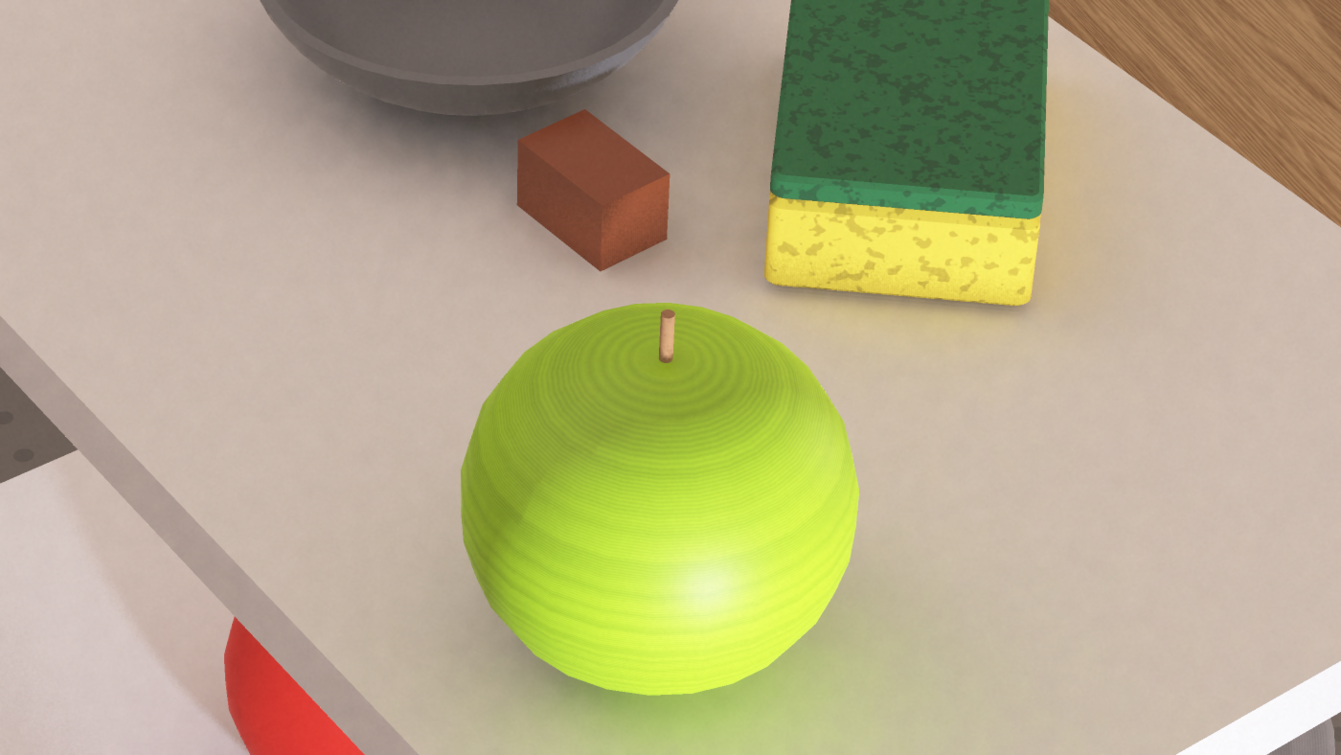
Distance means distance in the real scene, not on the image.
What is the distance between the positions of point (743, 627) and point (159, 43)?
252mm

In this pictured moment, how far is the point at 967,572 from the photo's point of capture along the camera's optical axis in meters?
0.732

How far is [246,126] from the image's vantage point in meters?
0.831

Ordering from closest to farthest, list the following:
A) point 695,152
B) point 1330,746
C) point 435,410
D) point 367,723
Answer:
point 367,723 < point 435,410 < point 695,152 < point 1330,746

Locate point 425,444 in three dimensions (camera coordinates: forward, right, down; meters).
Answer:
(0.754, -0.048, 0.013)

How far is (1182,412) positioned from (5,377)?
1.090m

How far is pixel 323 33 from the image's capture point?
84.5cm

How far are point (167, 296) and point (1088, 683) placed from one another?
21.0 centimetres

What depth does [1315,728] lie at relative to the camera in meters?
1.609

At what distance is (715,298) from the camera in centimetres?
79.2

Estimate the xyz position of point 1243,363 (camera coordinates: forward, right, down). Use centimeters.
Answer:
(78.3, 11.7, -0.3)

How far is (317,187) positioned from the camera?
0.816m

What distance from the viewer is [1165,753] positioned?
697 mm

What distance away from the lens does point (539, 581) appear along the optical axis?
66.9 centimetres

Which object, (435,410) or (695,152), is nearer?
(435,410)

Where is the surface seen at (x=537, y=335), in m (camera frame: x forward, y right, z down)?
(0.781, -0.027, -0.009)

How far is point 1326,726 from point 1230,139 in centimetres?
162.3

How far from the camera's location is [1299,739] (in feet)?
5.276

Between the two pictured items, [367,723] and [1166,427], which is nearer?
[367,723]

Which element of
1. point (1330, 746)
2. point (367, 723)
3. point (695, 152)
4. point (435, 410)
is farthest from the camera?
point (1330, 746)

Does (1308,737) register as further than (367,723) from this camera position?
Yes

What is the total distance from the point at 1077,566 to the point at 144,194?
0.218 meters

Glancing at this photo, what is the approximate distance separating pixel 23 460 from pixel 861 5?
3.214 feet
